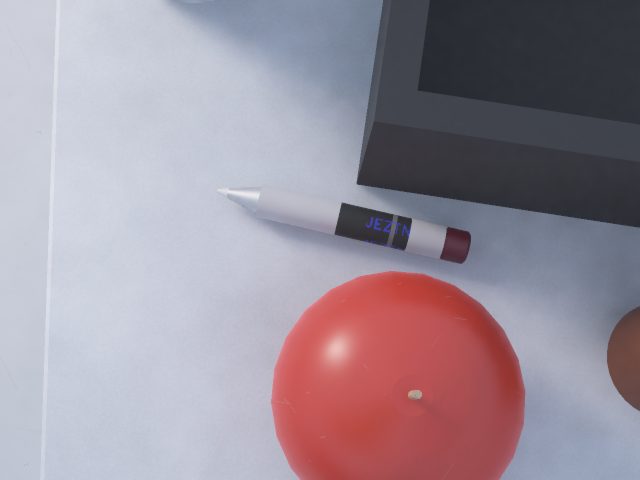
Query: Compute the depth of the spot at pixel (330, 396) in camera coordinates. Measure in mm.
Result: 252 mm.
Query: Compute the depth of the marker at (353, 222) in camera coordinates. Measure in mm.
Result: 321 mm.
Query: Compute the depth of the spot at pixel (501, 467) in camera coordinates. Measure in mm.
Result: 263 mm.
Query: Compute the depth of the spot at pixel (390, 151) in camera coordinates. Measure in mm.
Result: 290 mm.
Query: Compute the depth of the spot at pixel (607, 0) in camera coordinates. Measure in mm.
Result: 352 mm.
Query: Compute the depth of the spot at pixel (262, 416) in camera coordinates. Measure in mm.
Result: 319 mm.
